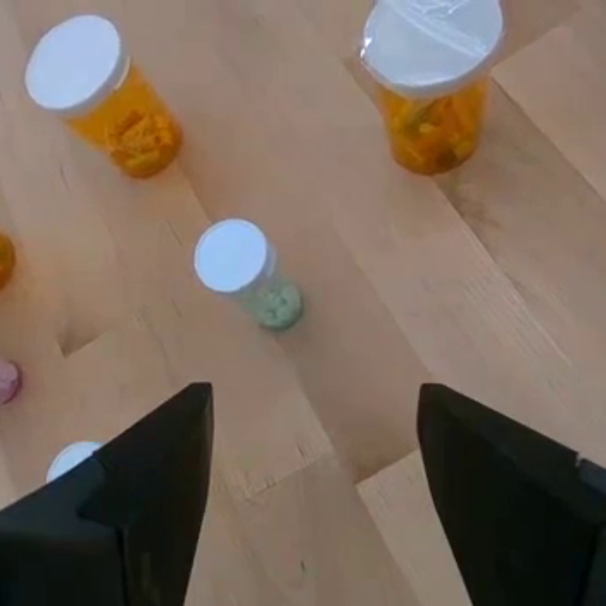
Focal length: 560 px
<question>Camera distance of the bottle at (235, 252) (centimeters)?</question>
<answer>about 18.8 cm</answer>
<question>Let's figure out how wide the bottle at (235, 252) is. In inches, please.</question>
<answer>about 0.8 in</answer>
